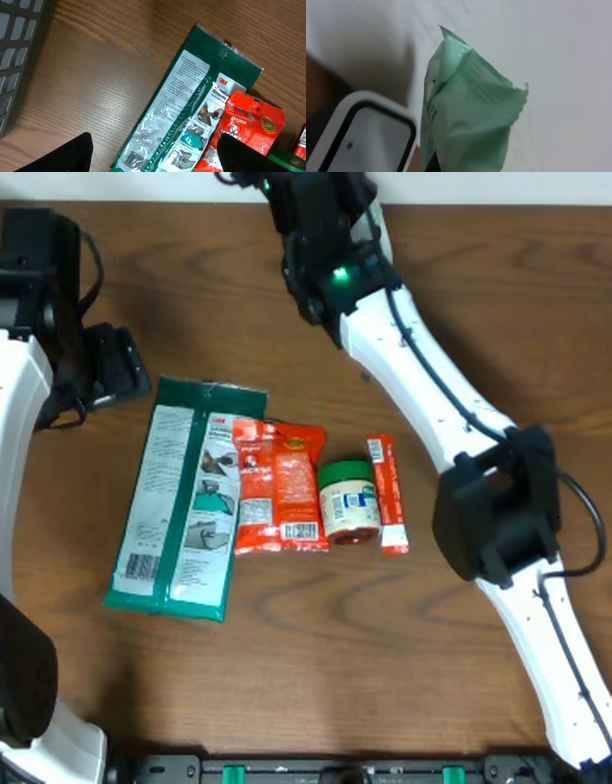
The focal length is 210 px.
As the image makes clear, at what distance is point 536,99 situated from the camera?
0.209 m

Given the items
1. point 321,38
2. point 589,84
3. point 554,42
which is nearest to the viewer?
point 554,42

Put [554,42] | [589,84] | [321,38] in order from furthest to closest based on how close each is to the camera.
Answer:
1. [321,38]
2. [589,84]
3. [554,42]

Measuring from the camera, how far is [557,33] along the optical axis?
162 millimetres

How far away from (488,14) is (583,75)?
0.102 meters

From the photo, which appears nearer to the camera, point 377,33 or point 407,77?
point 377,33

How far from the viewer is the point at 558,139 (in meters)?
0.246

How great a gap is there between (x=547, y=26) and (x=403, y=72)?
0.148 metres

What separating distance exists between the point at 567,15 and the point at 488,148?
0.130 meters

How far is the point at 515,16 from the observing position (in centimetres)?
15.9

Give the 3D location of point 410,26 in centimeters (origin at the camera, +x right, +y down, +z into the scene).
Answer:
(-4.3, -5.3, 18.2)

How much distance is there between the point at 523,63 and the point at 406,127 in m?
0.128

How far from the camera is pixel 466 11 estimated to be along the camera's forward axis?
0.536ft

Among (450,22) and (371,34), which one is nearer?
(450,22)

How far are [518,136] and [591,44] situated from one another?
5.40 inches

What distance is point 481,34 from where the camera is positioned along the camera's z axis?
0.174 metres

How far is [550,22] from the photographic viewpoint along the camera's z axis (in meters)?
0.157

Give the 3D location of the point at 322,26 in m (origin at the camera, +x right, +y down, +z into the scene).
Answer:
(-0.136, -0.059, 0.200)

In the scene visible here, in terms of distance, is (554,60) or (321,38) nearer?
(554,60)

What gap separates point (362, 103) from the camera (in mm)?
170

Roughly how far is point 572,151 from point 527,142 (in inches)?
2.27

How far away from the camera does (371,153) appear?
0.583ft

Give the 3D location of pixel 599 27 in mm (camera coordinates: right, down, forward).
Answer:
(105, -44, 154)
